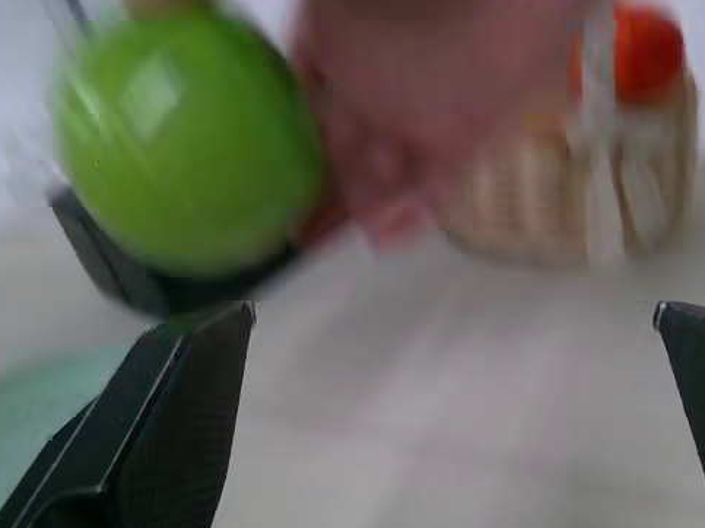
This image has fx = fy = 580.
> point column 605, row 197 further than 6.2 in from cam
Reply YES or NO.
YES
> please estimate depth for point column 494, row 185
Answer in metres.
About 0.405 m from the camera.
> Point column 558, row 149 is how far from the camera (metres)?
Looks like 0.371 m.
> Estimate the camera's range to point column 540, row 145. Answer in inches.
Its depth is about 14.8 in.
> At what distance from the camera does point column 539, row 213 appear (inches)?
Estimated at 15.5 in.
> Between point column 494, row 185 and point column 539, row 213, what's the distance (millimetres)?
Best guess: 37 mm.
